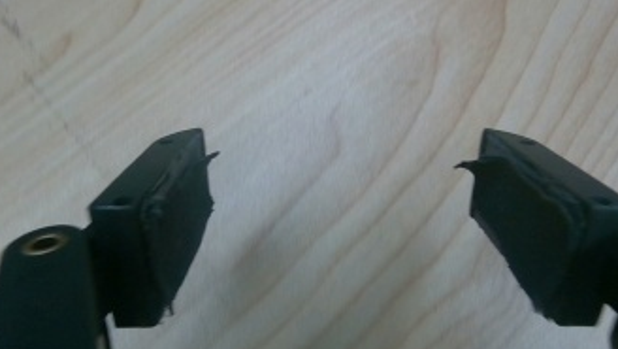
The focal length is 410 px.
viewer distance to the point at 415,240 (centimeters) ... 13.6
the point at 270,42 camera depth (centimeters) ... 16.3
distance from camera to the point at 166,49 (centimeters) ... 16.4
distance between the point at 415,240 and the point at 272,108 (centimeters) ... 7.0
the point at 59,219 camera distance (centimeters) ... 14.1
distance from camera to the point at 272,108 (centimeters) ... 15.4
